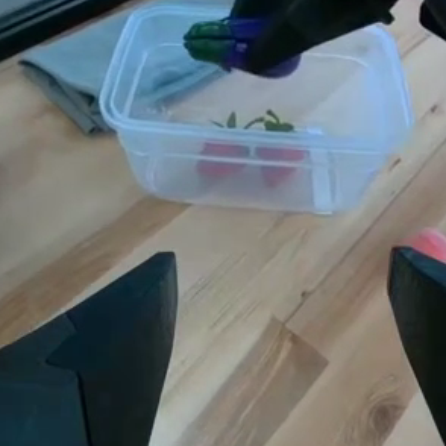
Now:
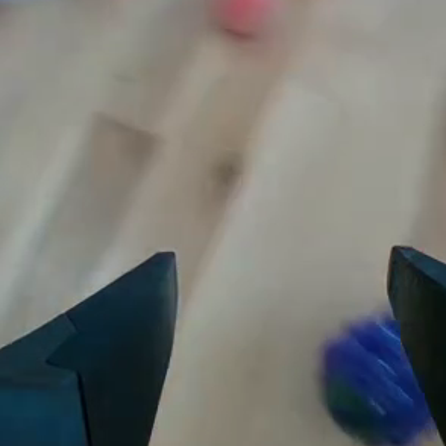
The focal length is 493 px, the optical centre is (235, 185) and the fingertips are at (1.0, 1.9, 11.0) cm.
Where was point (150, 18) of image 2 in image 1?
[338, 250]
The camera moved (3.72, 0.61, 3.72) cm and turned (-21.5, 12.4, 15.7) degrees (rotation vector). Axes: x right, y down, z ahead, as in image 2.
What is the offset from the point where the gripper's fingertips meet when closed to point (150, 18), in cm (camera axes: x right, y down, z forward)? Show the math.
Match in image 1: (338, 250)
Lens distortion: small
Without the rotation = (338, 250) rotated by (21.5, -12.4, -15.7) degrees = (219, 48)
Parallax in x = 219 - 150 = 69 px
Pixels from centre = 219 - 235 = -16 px
Depth = (focal length · move right - pixels from centre · move ahead) / parallax = (493 · 3.72 - (-16) · 3.72) / 69 = (1833.96 - (-59.52)) / 69 = 1893.48 / 69 = 27.4 cm
Right of the camera = (x - centre x) · depth / focal length = (150 - 235) · 27.4 / 493 = -4.7 cm
Down from the camera = (y - centre y) · depth / focal length = (18 - 185) · 27.4 / 493 = -9.3 cm
Offset = (right, down, depth) - fingertips = (-4.7, -9.3, 27.4) - (1.0, 1.9, 11.0) = (-5.7, -11.2, 16.4) cm
Between the fingers? no
